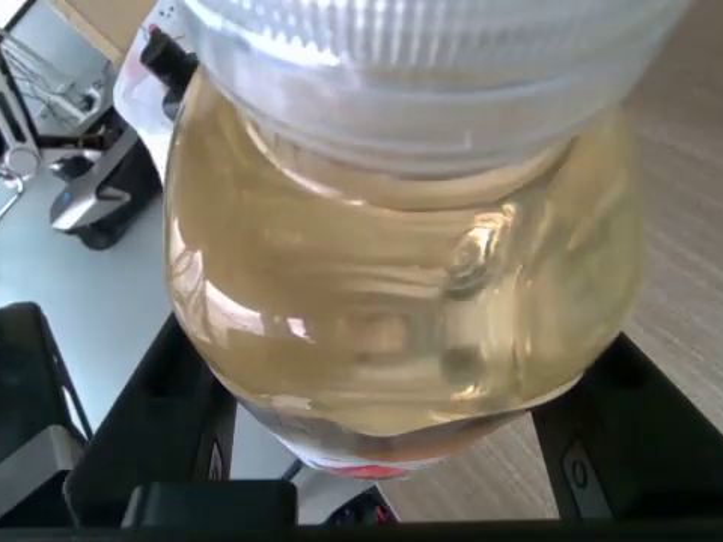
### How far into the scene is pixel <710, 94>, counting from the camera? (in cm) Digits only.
30.7

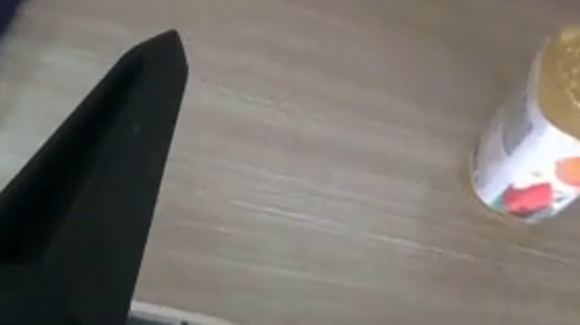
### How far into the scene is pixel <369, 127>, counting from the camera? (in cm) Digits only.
44.2

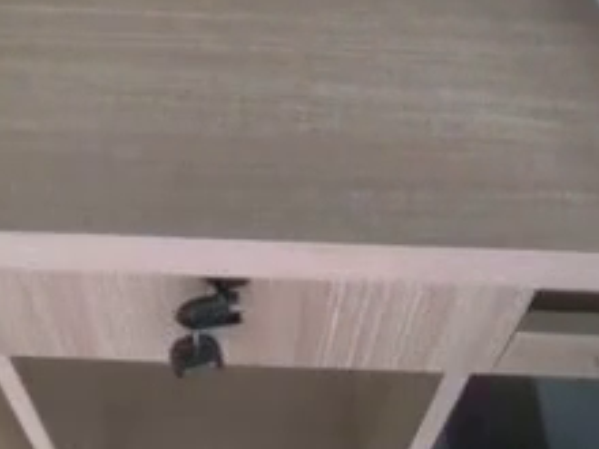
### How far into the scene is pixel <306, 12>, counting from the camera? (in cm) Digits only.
44.8

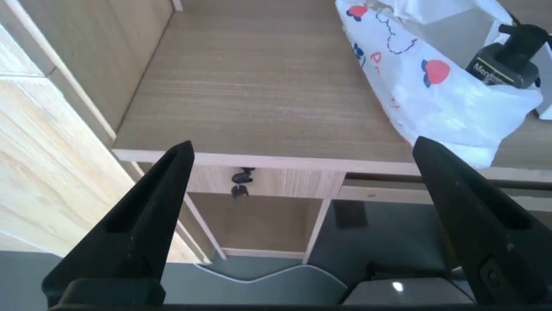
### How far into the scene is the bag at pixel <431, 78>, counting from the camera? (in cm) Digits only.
30.9

